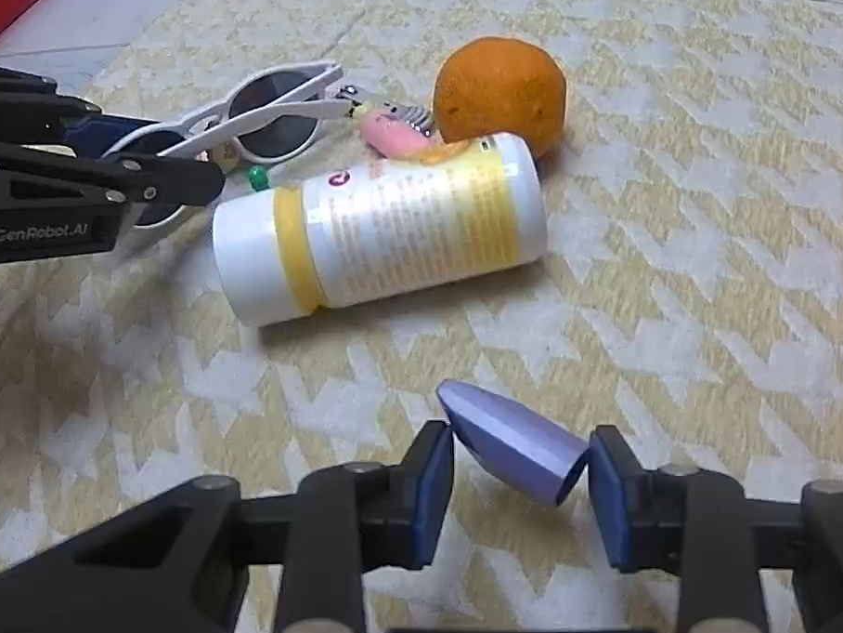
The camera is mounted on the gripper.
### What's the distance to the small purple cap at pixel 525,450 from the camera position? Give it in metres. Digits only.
0.137

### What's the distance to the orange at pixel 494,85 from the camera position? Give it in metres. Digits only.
0.248

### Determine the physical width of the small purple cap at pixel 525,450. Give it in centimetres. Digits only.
1.6

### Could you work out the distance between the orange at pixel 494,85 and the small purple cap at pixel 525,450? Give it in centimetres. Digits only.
15.3

